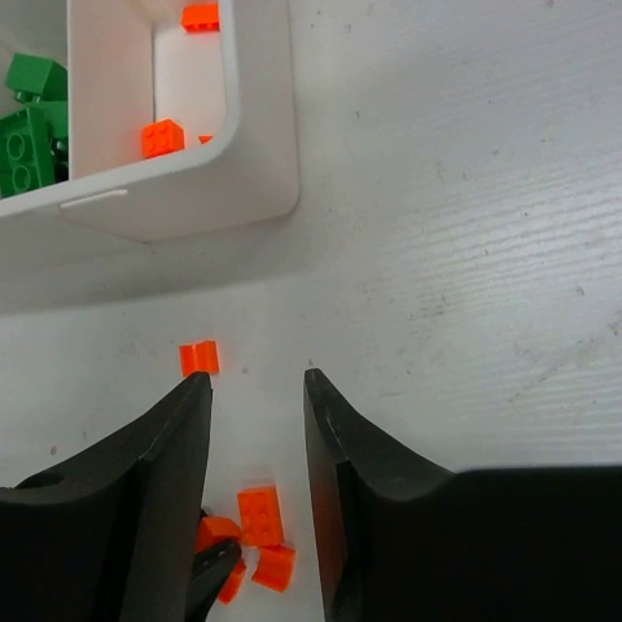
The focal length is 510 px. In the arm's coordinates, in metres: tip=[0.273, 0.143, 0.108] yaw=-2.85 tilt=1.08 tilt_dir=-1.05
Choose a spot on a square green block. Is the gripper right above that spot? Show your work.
Square green block: pixel (20, 139)
Where the gripper would land: (342, 384)
Gap right in the image ≈ -0.147 m
Gap up in the image ≈ 0.125 m
Image right, in the arm's axes = (cos(yaw), sin(yaw)) = (cos(-2.85), sin(-2.85)) = (-0.958, -0.287)
Image up, in the arm's axes = (-sin(yaw), cos(yaw)) = (0.287, -0.958)
Move = gap right × image right + gap up × image up = -0.147 × (-0.958, -0.287) + 0.125 × (0.287, -0.958) = (0.177, -0.078) m
Target = tip + move = (0.273, 0.143) + (0.177, -0.078) = (0.450, 0.065) m
Distance to move = √(0.177² + (-0.078)²) = 0.193 m
Lined up (within 0.02 m)? 0.193 ≥ 0.02, so no
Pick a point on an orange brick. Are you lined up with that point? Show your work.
Orange brick: pixel (163, 136)
Where the gripper would land: (342, 384)
Gap right in the image ≈ -0.078 m
Gap up in the image ≈ 0.122 m
Image right, in the arm's axes = (cos(yaw), sin(yaw)) = (cos(-2.85), sin(-2.85)) = (-0.958, -0.287)
Image up, in the arm's axes = (-sin(yaw), cos(yaw)) = (0.287, -0.958)
Move = gap right × image right + gap up × image up = -0.078 × (-0.958, -0.287) + 0.122 × (0.287, -0.958) = (0.110, -0.094) m
Target = tip + move = (0.273, 0.143) + (0.110, -0.094) = (0.383, 0.049) m
Distance to move = √(0.110² + (-0.094)²) = 0.145 m
Lined up (within 0.02 m)? 0.145 ≥ 0.02, so no
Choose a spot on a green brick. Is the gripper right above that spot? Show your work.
Green brick: pixel (36, 78)
Where the gripper would land: (342, 384)
Gap right in the image ≈ -0.144 m
Gap up in the image ≈ 0.160 m
Image right, in the arm's axes = (cos(yaw), sin(yaw)) = (cos(-2.85), sin(-2.85)) = (-0.958, -0.287)
Image up, in the arm's axes = (-sin(yaw), cos(yaw)) = (0.287, -0.958)
Move = gap right × image right + gap up × image up = -0.144 × (-0.958, -0.287) + 0.160 × (0.287, -0.958) = (0.184, -0.112) m
Target = tip + move = (0.273, 0.143) + (0.184, -0.112) = (0.457, 0.031) m
Distance to move = √(0.184² + (-0.112)²) = 0.215 m
Lined up (within 0.02 m)? 0.215 ≥ 0.02, so no
